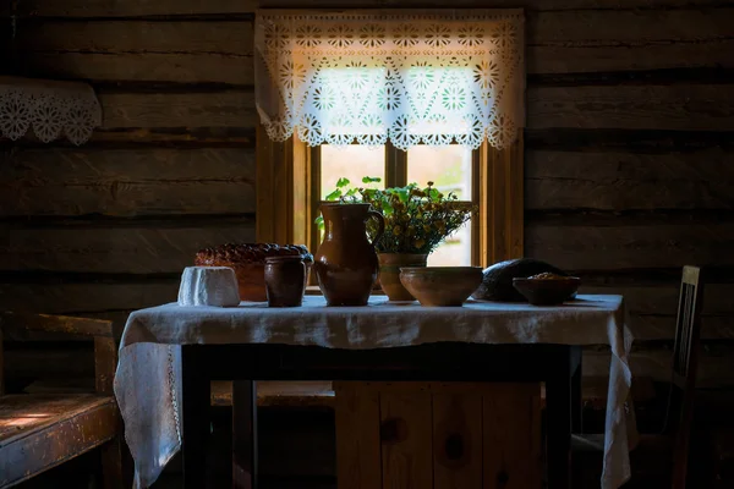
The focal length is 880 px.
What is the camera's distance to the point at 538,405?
124 inches

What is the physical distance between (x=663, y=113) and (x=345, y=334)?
261cm

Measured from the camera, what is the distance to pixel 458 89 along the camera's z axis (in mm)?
4457

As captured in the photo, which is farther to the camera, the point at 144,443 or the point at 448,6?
the point at 448,6

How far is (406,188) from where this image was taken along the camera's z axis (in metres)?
3.36

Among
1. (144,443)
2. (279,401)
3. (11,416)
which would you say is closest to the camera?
(144,443)

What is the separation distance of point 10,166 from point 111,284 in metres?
0.80

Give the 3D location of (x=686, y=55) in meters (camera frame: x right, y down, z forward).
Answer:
(1.61, -0.95, 4.45)

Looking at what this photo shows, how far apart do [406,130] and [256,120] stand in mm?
776

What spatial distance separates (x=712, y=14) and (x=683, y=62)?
0.92 feet

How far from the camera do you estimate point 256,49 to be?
447cm

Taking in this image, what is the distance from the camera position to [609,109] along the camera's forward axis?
4.48 metres

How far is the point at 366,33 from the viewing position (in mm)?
4434

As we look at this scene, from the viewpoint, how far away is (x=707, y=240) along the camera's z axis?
4.46m

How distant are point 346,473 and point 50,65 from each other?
272cm

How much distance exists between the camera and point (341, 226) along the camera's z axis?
2.88m

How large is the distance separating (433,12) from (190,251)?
5.71ft

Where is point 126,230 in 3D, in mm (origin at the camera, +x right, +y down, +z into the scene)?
(-1254, -73, 4609)

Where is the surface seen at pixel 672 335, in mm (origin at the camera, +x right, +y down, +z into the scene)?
(1548, 462, 4480)

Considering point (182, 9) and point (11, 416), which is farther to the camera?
point (182, 9)

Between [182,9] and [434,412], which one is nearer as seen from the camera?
[434,412]

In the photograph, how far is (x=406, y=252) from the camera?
10.4ft

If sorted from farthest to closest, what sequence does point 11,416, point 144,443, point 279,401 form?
point 279,401 → point 11,416 → point 144,443
